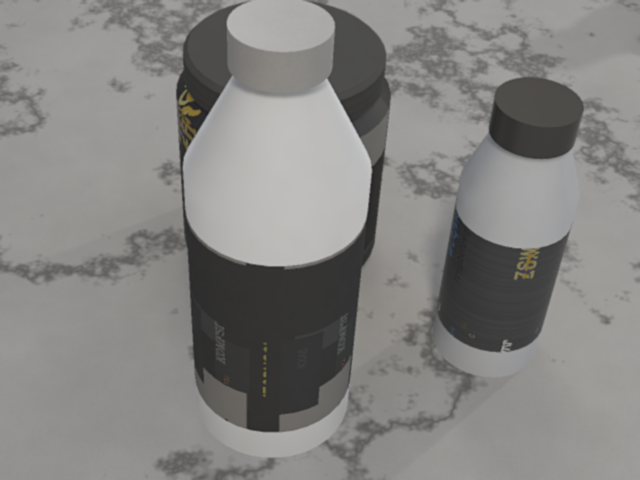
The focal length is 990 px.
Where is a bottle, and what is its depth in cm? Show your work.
Position in the image: (509, 229)
Edge pixels: (454, 211), (566, 242)
Apparent size = √((566 - 454)² + (242 - 211)²) = 116 px
True size ≈ 4.1 cm
Distance from the camera = focal length × true size / apparent size = 990 × 4.1 / 116 = 35.0 cm
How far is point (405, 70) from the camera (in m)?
0.562
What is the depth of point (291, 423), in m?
0.349
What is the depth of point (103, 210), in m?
0.459
